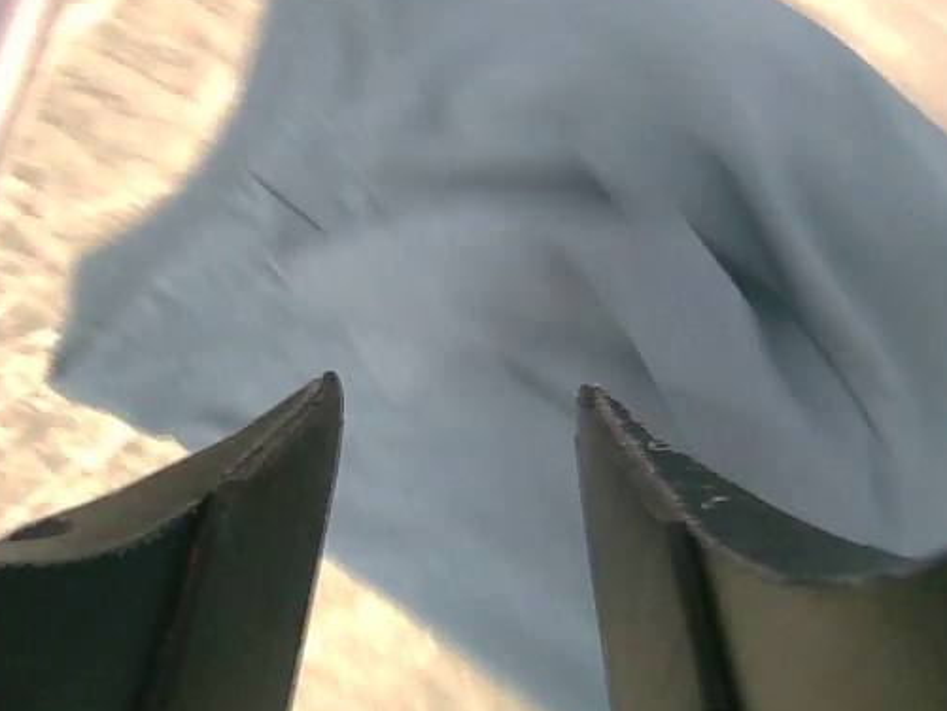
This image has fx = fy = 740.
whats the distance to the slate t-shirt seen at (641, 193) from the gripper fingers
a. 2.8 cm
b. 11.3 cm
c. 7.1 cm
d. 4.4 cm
b.
